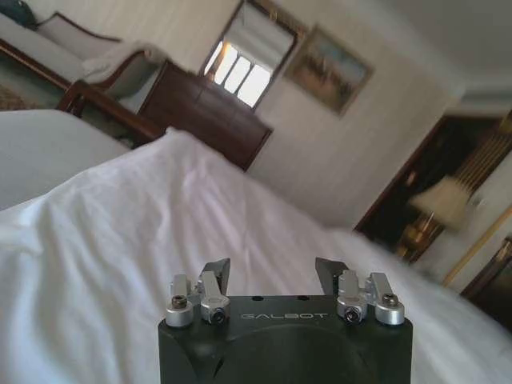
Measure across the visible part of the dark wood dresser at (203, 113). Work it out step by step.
True size ≈ 114.2 cm
Edges: (152, 87), (262, 145)
Apparent size = √((262 − 152)² + (145 − 87)²) = 124 px
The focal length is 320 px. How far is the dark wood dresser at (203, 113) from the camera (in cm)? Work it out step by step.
Distance = focal length × true size / apparent size = 320 × 114.2 / 124 = 294.7 cm
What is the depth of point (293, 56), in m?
3.284
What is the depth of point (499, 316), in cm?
193.7
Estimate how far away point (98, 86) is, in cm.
256.4
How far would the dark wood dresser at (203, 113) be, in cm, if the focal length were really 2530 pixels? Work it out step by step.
Distance = focal length × true size / apparent size = 2530 × 114.2 / 124 = 2330.0 cm
